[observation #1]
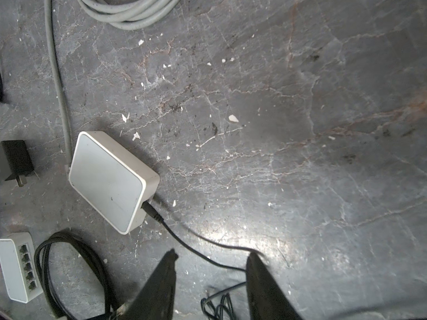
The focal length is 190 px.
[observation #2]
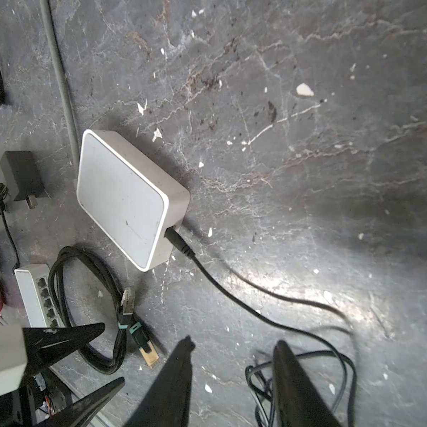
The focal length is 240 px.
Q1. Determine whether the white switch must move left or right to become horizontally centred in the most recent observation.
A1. right

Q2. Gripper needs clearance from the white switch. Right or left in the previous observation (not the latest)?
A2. right

